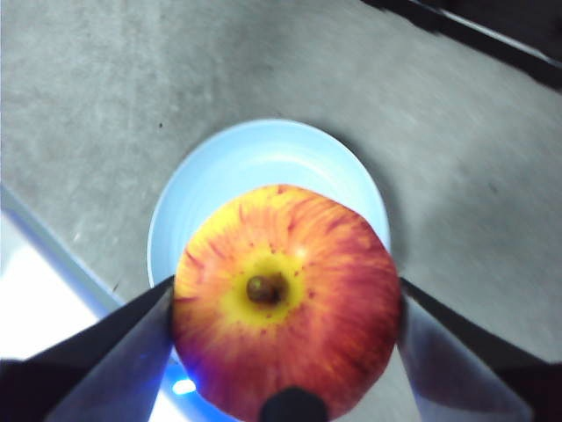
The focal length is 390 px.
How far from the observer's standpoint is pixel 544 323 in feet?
0.873

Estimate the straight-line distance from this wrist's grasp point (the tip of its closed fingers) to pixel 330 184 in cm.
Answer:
19.9

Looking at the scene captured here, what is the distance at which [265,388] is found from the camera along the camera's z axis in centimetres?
9.9

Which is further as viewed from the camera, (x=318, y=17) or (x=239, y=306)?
(x=318, y=17)

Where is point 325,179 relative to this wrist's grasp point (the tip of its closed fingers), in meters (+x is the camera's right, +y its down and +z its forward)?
(0.031, -0.051, 0.193)

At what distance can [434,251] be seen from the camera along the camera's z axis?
296mm

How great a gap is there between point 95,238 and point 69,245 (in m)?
0.031

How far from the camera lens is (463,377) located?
0.289 feet

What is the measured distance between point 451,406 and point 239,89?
33.8cm

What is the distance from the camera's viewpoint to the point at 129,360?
92 millimetres

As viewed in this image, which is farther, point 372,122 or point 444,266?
point 372,122

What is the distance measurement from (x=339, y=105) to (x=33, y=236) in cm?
34.0

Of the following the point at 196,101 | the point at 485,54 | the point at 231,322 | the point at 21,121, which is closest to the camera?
the point at 231,322

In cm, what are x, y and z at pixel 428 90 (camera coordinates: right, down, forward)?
(11.4, -9.6, 32.1)

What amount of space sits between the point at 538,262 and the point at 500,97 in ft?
0.414

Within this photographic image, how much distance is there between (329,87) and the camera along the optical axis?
0.349 m

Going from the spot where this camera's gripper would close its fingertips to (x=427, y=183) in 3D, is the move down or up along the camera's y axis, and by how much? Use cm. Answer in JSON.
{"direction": "up", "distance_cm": 4.6}

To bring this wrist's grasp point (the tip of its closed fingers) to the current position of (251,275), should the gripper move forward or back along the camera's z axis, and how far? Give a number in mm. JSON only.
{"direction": "back", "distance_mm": 27}

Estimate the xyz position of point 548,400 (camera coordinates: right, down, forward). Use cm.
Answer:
(4.2, 3.1, 6.4)

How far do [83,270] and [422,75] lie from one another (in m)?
0.358

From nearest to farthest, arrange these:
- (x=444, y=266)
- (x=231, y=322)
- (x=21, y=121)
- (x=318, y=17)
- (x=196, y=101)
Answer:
(x=231, y=322) < (x=444, y=266) < (x=318, y=17) < (x=196, y=101) < (x=21, y=121)

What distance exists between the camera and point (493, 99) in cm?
30.4

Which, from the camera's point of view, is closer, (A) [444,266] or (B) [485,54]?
(A) [444,266]

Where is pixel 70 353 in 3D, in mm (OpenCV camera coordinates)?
(-44, 29, 81)

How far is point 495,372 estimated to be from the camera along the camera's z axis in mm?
78

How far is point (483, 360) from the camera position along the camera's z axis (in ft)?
0.271

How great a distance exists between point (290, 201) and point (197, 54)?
13.34 inches
